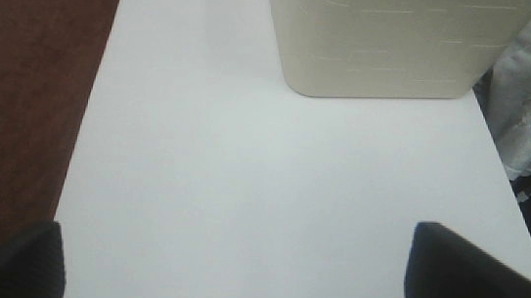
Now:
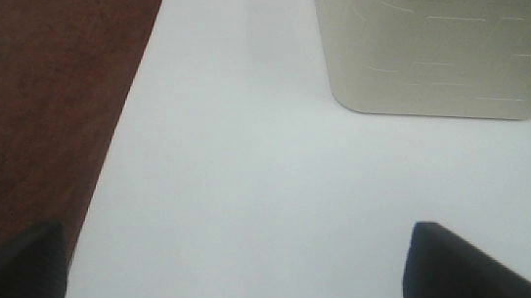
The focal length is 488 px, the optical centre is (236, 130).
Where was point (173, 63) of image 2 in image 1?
[135, 54]
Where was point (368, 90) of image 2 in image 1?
[314, 75]
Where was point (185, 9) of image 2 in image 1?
[144, 0]
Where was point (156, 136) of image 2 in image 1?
[122, 124]
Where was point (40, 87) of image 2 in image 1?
[8, 81]
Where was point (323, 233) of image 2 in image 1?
[275, 206]
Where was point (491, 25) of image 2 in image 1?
[418, 16]
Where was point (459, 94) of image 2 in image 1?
[395, 76]
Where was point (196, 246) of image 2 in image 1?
[161, 224]
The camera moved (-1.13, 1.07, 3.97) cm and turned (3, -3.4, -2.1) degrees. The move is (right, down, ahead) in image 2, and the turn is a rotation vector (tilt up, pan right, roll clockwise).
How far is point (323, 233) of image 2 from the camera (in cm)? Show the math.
Same point in image 1: (275, 206)
Lens distortion: small
Corrected for the turn = (275, 206) rotated by (-3, 3.4, 2.1) degrees = (302, 235)
Parallax in x = 302 - 323 = -21 px
Pixels from centre = 302 - 236 = 66 px
Depth = (focal length * move right - pixels from centre * move ahead) / parallax = (488 * (-1.13) - 66 * 3.97) / (-21) = (-551.44 - 262.02) / (-21) = -813.46 / (-21) = 38.7 cm
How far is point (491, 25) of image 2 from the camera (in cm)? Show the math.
Same point in image 1: (418, 16)
Lens distortion: small
Corrected for the turn = (418, 16) rotated by (-3, 3.4, 2.1) degrees = (453, 48)
Parallax in x = 453 - 491 = -38 px
Pixels from centre = 453 - 236 = 217 px
Depth = (focal length * move right - pixels from centre * move ahead) / parallax = (488 * (-1.13) - 217 * 3.97) / (-38) = (-551.44 - 861.49) / (-38) = -1412.93 / (-38) = 37.2 cm
